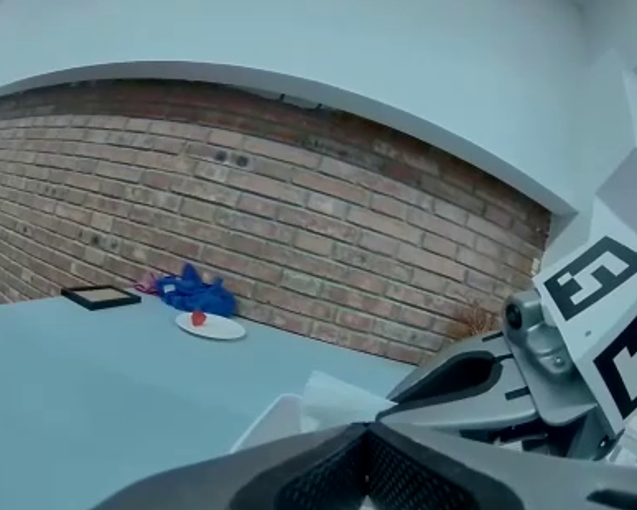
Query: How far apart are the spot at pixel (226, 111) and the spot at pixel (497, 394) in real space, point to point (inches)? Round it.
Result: 37
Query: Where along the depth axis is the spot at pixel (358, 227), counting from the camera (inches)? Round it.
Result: 28
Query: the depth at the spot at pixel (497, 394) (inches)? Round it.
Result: 4
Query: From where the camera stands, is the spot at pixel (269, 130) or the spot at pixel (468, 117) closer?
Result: spot at pixel (468, 117)
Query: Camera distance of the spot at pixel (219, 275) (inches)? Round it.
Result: 28
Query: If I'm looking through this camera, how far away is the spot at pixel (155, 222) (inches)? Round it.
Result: 29
